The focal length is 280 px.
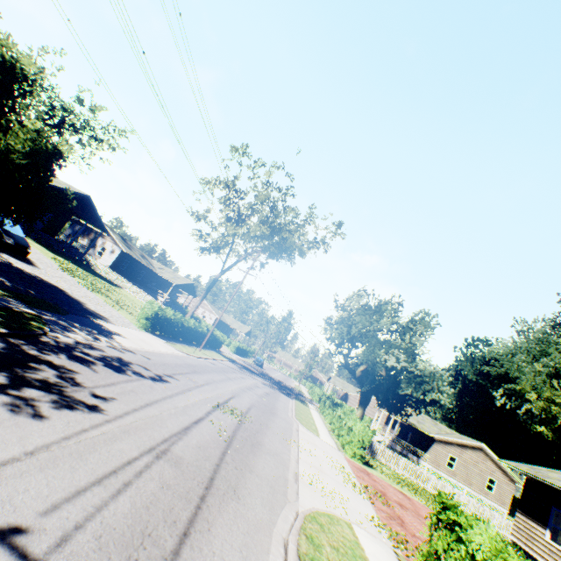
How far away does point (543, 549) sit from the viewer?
45.8 ft

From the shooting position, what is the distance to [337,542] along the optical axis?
6637 millimetres

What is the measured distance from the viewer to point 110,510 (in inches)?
162

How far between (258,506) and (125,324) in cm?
1622

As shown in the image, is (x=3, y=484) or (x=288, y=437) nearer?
(x=3, y=484)

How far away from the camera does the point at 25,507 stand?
3475 mm

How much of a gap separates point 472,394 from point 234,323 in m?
56.0

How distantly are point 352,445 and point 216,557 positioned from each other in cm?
1625

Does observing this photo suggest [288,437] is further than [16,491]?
Yes

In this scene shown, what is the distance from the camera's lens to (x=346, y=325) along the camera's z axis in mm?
25344

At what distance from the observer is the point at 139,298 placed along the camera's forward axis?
3584 cm

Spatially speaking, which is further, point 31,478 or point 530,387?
point 530,387

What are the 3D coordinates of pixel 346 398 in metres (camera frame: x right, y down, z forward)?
(16.68, 29.71, 70.69)

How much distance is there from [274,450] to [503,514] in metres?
42.2

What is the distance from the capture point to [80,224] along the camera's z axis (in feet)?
145

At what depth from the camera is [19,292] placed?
12.2 meters

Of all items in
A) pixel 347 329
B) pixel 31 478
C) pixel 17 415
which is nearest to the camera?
pixel 31 478

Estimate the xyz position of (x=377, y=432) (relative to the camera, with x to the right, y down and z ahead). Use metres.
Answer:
(14.62, 22.96, 42.34)

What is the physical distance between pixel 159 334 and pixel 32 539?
69.8ft

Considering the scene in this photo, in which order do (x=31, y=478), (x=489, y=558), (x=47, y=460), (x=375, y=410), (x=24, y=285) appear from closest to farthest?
(x=31, y=478) < (x=47, y=460) < (x=489, y=558) < (x=24, y=285) < (x=375, y=410)

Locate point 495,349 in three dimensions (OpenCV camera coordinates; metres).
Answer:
(38.07, 12.17, 49.62)

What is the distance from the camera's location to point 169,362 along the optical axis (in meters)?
15.5

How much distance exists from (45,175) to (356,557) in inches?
643
